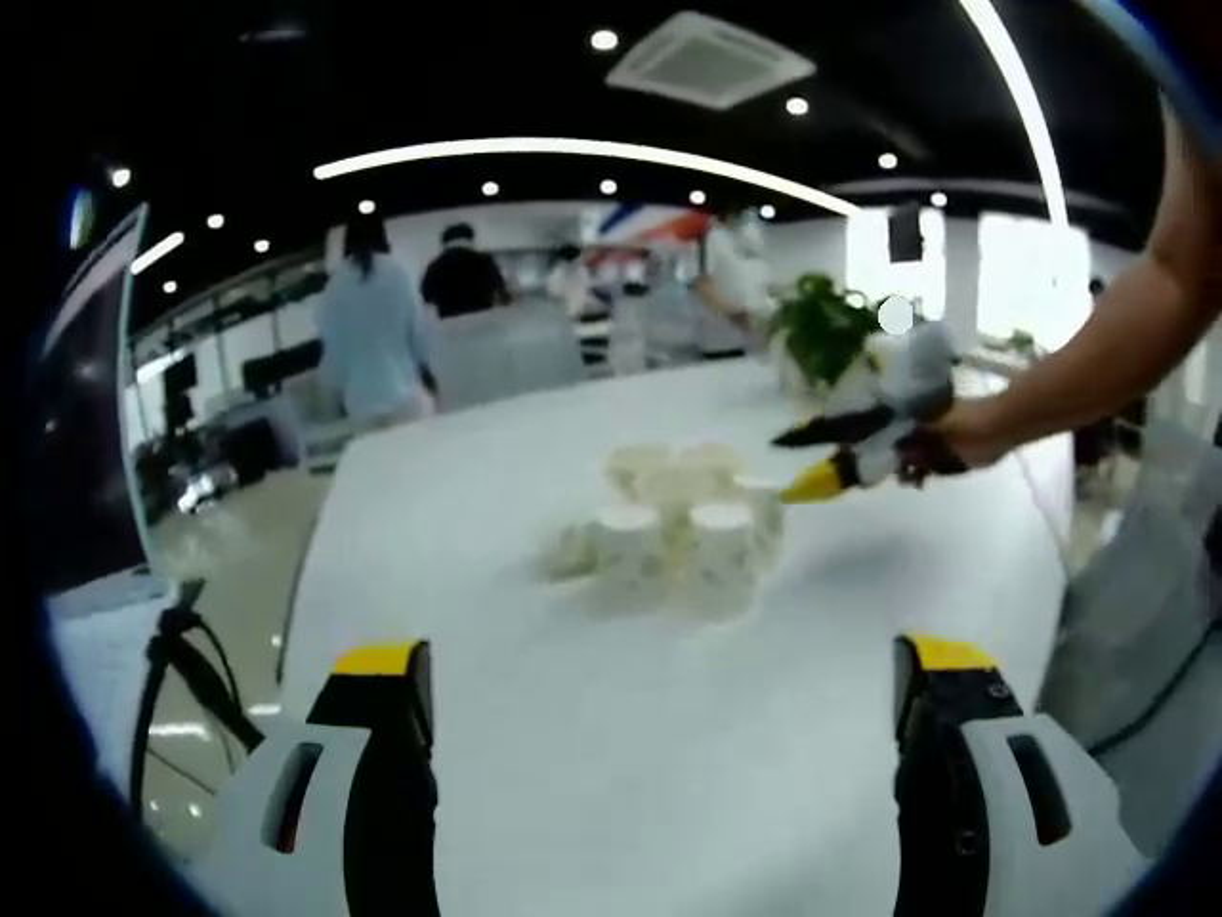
Query: Turn the image a quarter turn counterclockwise. Which of the plant near (825, 325) or the cup near (722, 533) would then be further right?
Options: the plant | the cup
Result: the cup
Query: When packing a bag, which of the cup near (722, 533) or the plant near (825, 325) is the bulkier item to fit in?
Options: the cup | the plant
Result: the plant
Query: Which would take fewer copies to span the length of a table: the plant near (825, 325) or the cup near (722, 533)?
Options: the plant | the cup
Result: the plant
Query: If you set aside whichever of the plant near (825, 325) and the cup near (722, 533) is farther from the camera, is the plant near (825, 325) what remains?
Options: yes | no
Result: no
Query: Were the two exactly the same model, which would appear tinier in this gripper's view, the cup near (722, 533) or the plant near (825, 325)?
Options: the plant | the cup
Result: the plant
